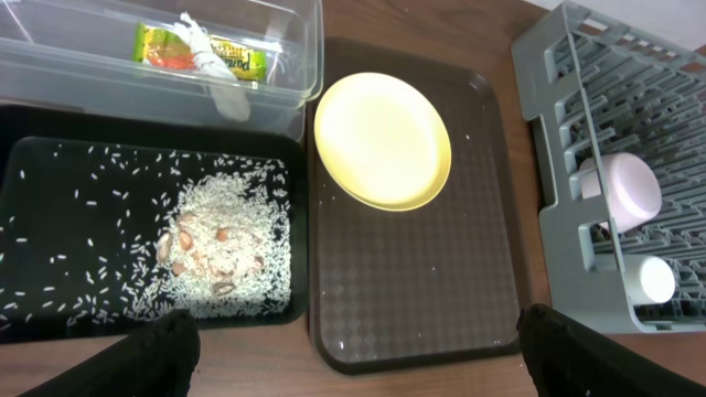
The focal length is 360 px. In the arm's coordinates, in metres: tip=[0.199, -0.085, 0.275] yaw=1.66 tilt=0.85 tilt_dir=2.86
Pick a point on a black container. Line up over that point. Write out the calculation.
Black container: pixel (30, 122)
Where the gripper would land: (240, 318)
Error right in the picture ≈ -0.194 m
Error up in the picture ≈ 0.159 m
Picture right, in the arm's axes = (cos(yaw), sin(yaw)) = (cos(1.66), sin(1.66)) = (-0.089, 0.996)
Picture up, in the arm's axes = (-sin(yaw), cos(yaw)) = (-0.996, -0.089)
Move = error right × picture right + error up × picture up = -0.194 × (-0.089, 0.996) + 0.159 × (-0.996, -0.089) = (-0.141, -0.207) m
New position = tip + move = (0.199, -0.085) + (-0.141, -0.207) = (0.058, -0.292) m
Length of the move = √((-0.141)² + (-0.207)²) = 0.250 m
Lined up before moving (within 0.02 m)? 0.250 ≥ 0.02, so no
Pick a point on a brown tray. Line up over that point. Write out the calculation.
Brown tray: pixel (420, 285)
Where the gripper would land: (240, 318)
Error right in the picture ≈ 0.201 m
Error up in the picture ≈ 0.039 m
Picture right, in the arm's axes = (cos(yaw), sin(yaw)) = (cos(1.66), sin(1.66)) = (-0.089, 0.996)
Picture up, in the arm's axes = (-sin(yaw), cos(yaw)) = (-0.996, -0.089)
Move = error right × picture right + error up × picture up = 0.201 × (-0.089, 0.996) + 0.039 × (-0.996, -0.089) = (-0.057, 0.197) m
New position = tip + move = (0.199, -0.085) + (-0.057, 0.197) = (0.142, 0.112) m
Length of the move = √((-0.057)² + 0.197²) = 0.205 m
Lined up before moving (within 0.02 m)? 0.205 ≥ 0.02, so no
